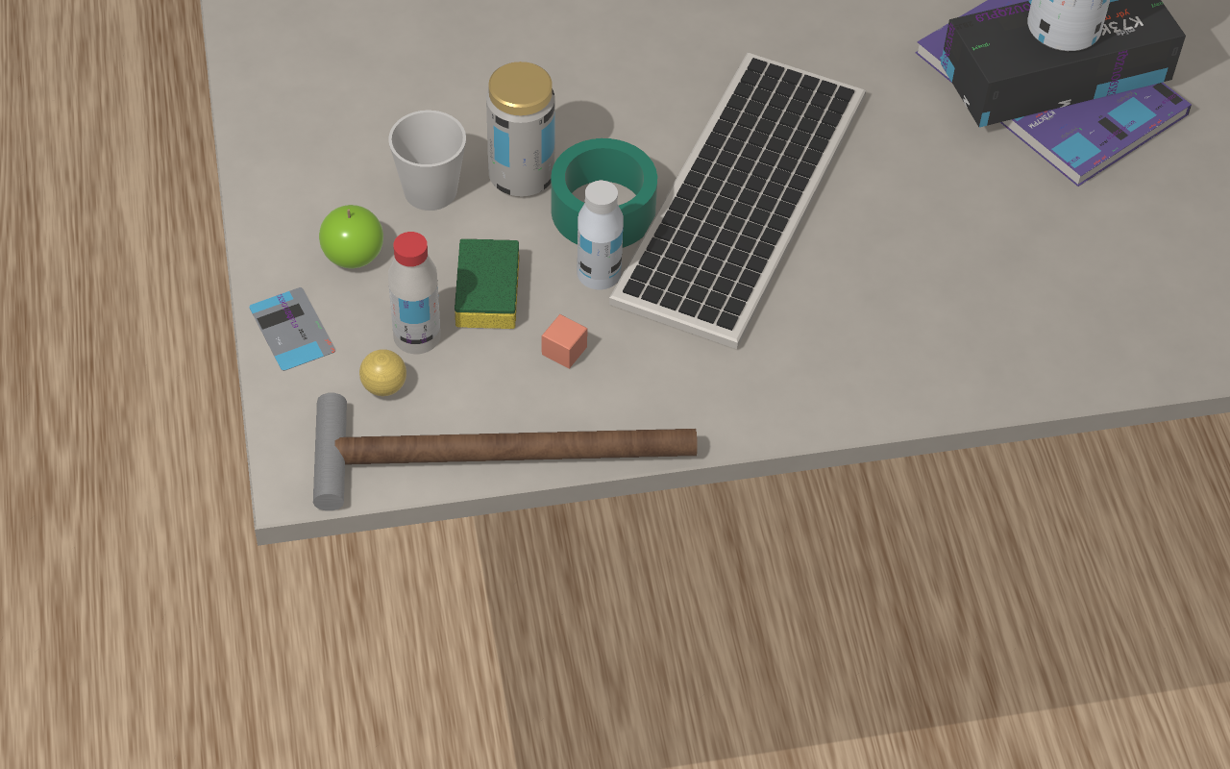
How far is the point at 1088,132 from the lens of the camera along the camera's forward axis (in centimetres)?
226.1

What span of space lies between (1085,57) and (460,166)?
2.062 feet

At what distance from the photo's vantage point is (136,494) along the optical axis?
302.6cm

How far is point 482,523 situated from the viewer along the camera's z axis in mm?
3012

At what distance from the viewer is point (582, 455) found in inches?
79.13

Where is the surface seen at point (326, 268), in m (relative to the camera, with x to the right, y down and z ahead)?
(-0.276, -0.111, 2.151)

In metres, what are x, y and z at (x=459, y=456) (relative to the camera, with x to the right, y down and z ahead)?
(-0.138, 0.064, 2.003)

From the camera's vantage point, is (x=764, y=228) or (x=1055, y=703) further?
(x=1055, y=703)

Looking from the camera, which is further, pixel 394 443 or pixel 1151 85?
pixel 1151 85

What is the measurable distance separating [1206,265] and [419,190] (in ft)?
2.51

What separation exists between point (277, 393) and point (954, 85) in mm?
761

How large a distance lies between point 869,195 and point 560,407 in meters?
0.40

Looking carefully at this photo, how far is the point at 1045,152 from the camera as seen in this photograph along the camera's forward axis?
225.5cm

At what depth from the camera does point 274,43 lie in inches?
91.76

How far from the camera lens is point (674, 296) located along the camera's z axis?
2119 mm

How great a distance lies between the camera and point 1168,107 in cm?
228.5

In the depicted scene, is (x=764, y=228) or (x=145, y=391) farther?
(x=145, y=391)
